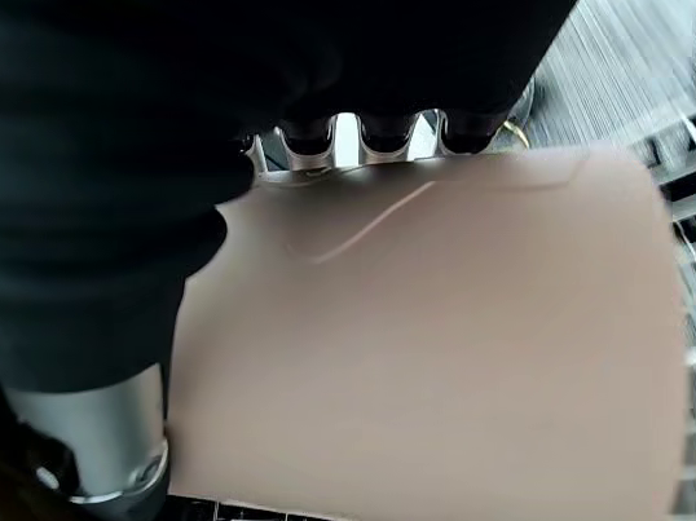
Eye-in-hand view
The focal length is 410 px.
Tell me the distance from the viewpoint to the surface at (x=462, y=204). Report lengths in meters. I'd estimate 0.093 m.
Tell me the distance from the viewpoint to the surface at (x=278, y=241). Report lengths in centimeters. About 9.9 cm.
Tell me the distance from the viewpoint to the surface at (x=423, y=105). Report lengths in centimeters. I'd say 8.6 cm.
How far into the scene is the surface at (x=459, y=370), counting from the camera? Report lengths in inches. 3.2 in from the camera.
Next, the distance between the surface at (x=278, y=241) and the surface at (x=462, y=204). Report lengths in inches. That's roughly 1.7 in.
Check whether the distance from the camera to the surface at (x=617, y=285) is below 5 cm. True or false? false
